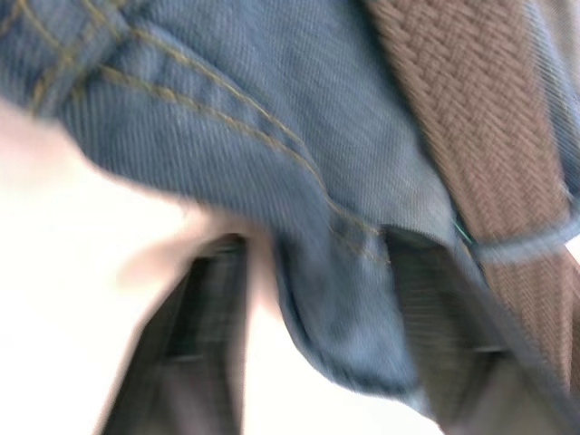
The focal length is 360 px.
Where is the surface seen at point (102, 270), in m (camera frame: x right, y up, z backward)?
(-0.047, -0.014, -0.088)

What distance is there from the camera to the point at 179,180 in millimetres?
73

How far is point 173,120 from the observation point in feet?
0.22

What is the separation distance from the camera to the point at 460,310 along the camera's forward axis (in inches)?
2.54

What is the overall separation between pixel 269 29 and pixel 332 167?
0.04m

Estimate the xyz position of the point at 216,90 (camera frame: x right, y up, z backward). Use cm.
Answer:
(-1.5, 2.5, -7.2)

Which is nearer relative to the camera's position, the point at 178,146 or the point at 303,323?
the point at 178,146

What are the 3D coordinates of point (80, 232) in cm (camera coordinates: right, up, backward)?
(-4.9, -0.4, -8.2)

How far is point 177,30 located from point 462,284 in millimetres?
74

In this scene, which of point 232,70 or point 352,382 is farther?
point 352,382

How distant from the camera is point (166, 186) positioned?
0.242 ft

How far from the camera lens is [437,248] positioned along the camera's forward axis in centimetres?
7.8

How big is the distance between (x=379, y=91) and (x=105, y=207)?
0.251ft

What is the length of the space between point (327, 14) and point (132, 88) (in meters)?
0.06

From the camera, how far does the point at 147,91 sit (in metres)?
0.07

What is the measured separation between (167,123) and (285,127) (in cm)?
2.8

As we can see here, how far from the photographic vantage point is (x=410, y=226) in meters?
0.11

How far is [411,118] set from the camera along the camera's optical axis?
0.351ft

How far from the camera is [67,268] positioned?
0.08m

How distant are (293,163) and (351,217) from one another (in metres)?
0.03

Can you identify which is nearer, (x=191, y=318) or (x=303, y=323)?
(x=191, y=318)
